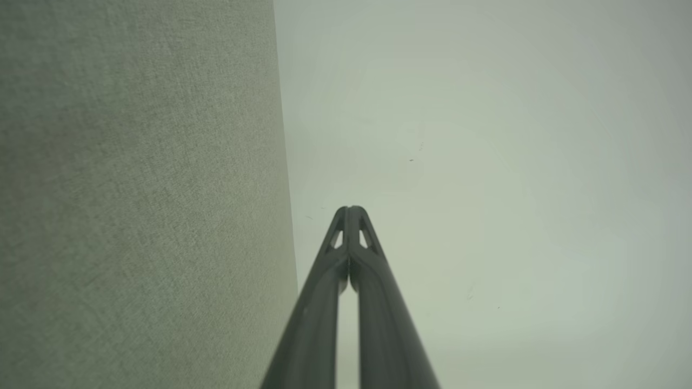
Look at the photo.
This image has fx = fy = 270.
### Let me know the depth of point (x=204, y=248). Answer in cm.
18.2

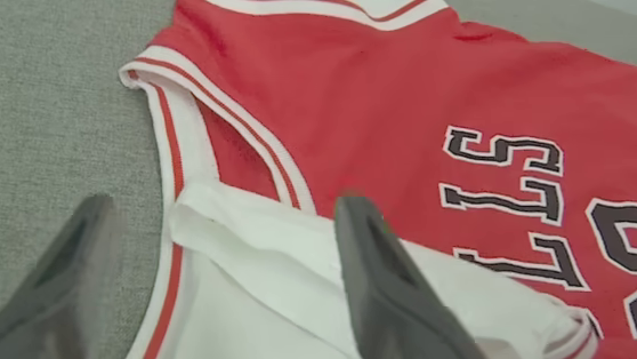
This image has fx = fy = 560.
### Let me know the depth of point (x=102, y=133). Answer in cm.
19.6

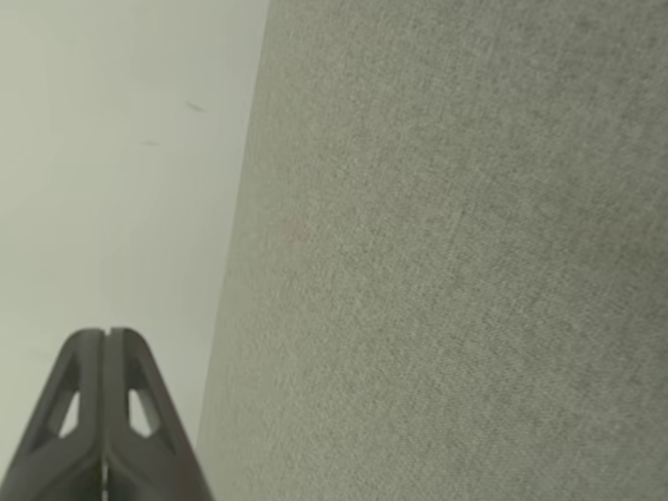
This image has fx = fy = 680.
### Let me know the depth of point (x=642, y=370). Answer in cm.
16.0

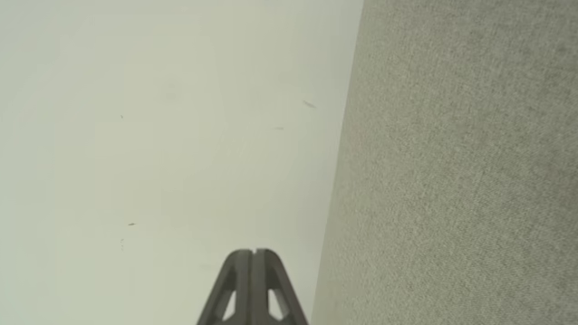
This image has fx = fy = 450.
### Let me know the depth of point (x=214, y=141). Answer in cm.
54.3

